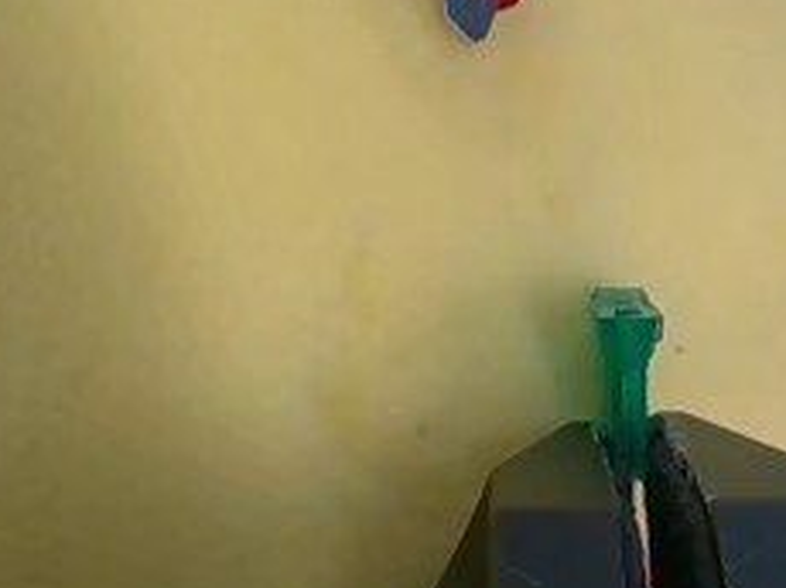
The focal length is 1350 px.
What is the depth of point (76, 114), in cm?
7.8
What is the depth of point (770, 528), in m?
0.08
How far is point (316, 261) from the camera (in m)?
0.09
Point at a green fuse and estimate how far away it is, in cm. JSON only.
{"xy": [623, 367], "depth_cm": 10.4}
